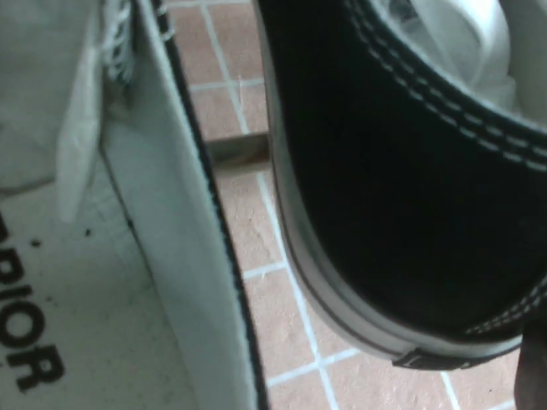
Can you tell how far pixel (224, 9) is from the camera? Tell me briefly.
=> Depth: 26.4 cm.
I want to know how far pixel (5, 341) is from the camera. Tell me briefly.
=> Approximately 11.3 cm.
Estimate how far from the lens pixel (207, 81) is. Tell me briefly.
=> Approximately 25.0 cm.
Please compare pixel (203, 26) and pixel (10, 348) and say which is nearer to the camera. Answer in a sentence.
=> Pixel (10, 348) is closest.
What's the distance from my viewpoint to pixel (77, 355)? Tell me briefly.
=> 11.4 cm, roughly.
